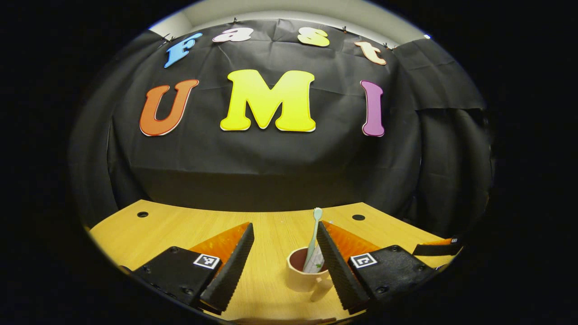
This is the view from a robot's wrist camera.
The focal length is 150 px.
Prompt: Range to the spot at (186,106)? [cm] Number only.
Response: 41.8

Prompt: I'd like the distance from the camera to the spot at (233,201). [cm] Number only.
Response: 51.8

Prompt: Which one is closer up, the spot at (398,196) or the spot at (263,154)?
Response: spot at (263,154)

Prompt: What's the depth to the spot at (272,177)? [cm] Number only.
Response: 53.0

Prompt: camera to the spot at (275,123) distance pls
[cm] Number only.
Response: 50.7

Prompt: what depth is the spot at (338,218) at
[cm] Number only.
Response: 54.8

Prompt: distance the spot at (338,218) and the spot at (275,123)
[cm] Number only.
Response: 50.3

